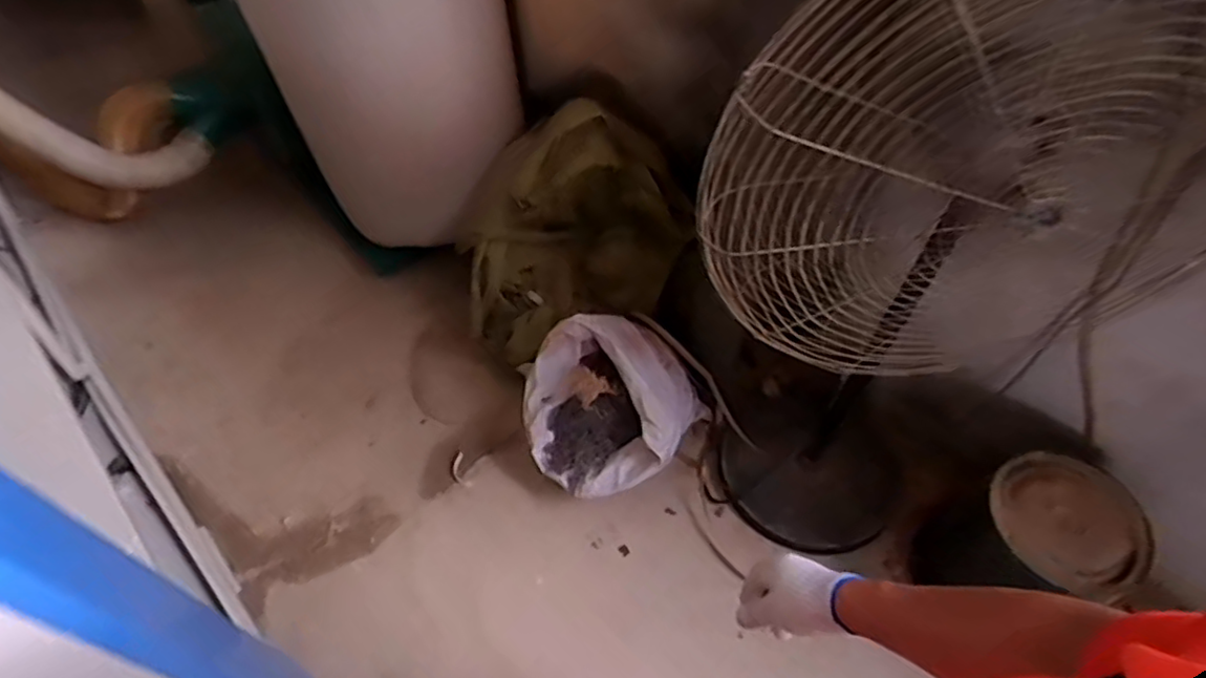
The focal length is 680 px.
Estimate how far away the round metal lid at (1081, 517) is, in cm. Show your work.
Edges: (995, 526), (1150, 526)
Physical size: about 28.1 cm
Size in pixels = 1150 - 995 = 155 px
Depth = focal length * physical size / size in pixels = 680 * 28.1 / 155 = 123.3 cm
